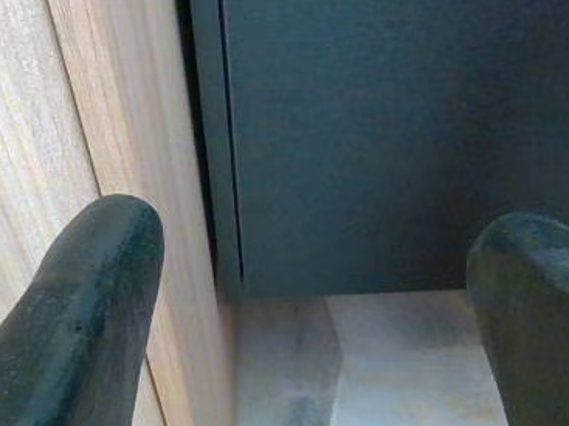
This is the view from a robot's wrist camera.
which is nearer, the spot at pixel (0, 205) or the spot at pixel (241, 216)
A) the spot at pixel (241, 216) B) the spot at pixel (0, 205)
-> B
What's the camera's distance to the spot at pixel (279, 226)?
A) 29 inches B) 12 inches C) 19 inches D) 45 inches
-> C
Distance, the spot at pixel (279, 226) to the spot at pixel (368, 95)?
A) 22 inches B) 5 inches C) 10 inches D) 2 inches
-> B
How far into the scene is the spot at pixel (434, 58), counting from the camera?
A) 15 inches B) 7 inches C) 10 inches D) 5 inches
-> A
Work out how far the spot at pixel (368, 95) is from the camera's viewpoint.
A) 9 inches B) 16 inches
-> B
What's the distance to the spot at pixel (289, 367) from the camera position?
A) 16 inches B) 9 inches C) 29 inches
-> C
